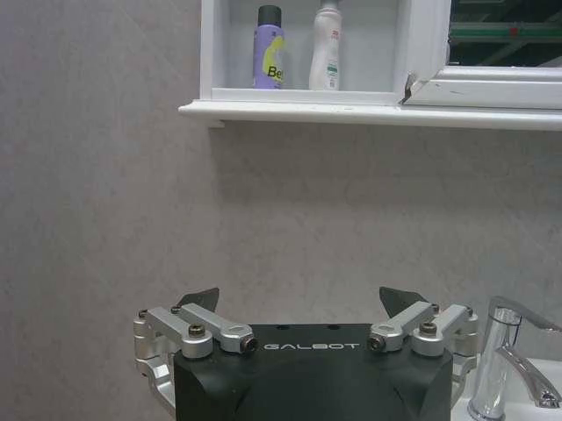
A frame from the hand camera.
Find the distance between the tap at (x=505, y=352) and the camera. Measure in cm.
roughly 48.4cm
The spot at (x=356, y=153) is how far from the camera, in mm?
roughly 573mm
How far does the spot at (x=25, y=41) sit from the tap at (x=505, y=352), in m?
roughly 0.919m
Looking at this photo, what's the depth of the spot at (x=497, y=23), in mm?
roughly 492mm
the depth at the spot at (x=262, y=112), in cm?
roughly 47.1cm
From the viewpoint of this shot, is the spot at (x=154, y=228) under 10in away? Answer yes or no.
no
